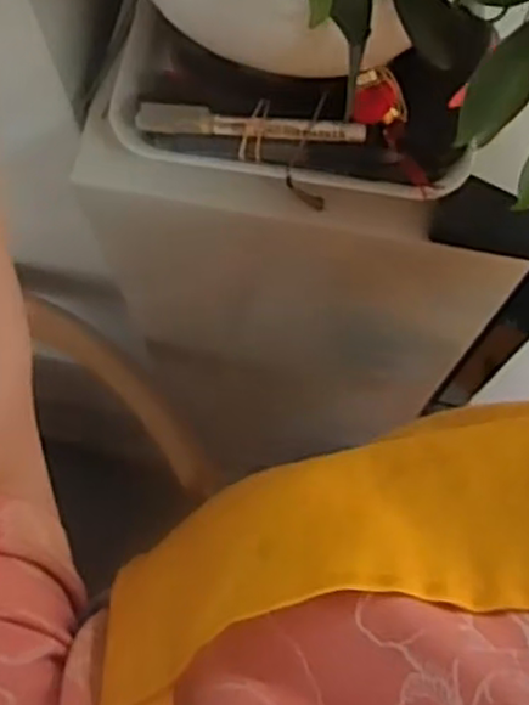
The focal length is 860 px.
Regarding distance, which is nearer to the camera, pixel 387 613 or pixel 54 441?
pixel 387 613

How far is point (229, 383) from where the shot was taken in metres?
1.341

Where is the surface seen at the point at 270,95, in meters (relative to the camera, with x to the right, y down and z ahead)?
(0.003, -0.149, 0.492)

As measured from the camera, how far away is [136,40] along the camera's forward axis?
20.22 inches

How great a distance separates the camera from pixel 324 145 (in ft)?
1.567

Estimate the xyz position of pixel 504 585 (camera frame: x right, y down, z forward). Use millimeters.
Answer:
(75, 73, 275)

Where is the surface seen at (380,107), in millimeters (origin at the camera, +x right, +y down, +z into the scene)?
(64, -136, 471)

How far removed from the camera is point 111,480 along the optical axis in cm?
91.1

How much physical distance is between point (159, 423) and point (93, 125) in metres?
0.320

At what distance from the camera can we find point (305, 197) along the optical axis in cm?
50.4

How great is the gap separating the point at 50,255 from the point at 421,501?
0.438 meters

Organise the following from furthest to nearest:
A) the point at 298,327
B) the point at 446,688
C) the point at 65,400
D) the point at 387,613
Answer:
the point at 298,327, the point at 65,400, the point at 387,613, the point at 446,688

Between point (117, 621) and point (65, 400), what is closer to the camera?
point (117, 621)

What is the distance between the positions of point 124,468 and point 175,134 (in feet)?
1.644

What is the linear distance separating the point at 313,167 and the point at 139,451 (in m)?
0.505

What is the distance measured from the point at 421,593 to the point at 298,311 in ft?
3.313

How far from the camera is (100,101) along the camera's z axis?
52.7cm

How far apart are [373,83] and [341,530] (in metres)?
0.272

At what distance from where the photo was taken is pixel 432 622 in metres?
0.255

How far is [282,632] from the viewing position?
0.281 metres

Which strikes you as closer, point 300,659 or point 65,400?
point 300,659

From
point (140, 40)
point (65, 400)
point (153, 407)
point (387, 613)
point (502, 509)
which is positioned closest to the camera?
point (387, 613)

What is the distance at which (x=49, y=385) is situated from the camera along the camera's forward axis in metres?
0.880
